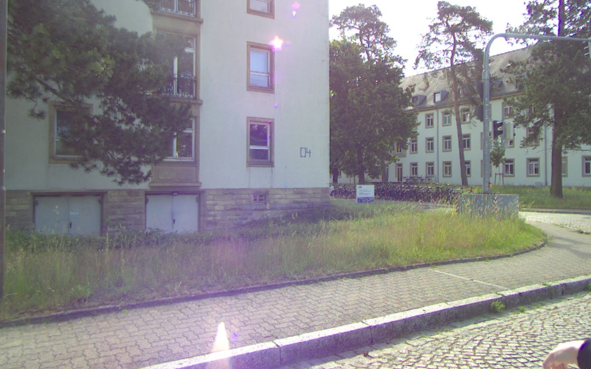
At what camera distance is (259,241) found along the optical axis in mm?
8635

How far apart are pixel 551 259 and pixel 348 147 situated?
27.2m

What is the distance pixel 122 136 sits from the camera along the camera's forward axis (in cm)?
1032

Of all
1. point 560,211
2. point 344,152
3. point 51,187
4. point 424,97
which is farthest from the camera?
point 424,97

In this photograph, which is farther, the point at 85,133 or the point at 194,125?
the point at 194,125

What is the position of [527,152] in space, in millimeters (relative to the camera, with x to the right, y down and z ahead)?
(27722, -3737, 55816)

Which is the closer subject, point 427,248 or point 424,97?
point 427,248

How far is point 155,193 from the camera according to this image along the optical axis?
18.7 meters

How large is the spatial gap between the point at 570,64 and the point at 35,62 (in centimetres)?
2723

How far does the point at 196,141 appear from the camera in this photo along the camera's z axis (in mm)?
19264

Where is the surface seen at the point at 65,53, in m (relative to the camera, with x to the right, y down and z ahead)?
(-4.09, -2.23, 7.53)

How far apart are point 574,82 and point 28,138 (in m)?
28.5

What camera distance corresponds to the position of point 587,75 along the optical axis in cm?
2791

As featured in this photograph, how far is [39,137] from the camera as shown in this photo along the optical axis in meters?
15.7

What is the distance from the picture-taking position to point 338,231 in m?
10.5

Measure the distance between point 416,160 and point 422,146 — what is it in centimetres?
226

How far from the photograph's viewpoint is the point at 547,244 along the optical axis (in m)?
10.4

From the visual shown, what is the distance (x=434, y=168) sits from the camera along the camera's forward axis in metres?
66.7

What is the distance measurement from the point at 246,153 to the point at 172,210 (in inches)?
168

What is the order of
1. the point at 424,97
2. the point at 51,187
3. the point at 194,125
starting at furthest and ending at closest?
the point at 424,97, the point at 194,125, the point at 51,187

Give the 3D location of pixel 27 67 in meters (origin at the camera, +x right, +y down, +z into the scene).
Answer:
(-4.38, -1.83, 6.90)

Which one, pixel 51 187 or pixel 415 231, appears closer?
pixel 415 231

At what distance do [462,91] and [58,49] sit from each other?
5233 cm
